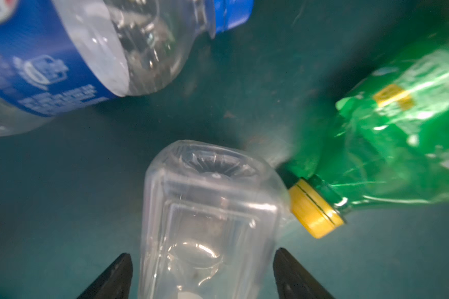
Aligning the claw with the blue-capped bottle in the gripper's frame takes 5 centimeters to the left and 9 centimeters up.
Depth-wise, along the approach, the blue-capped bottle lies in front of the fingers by 1 centimeter.
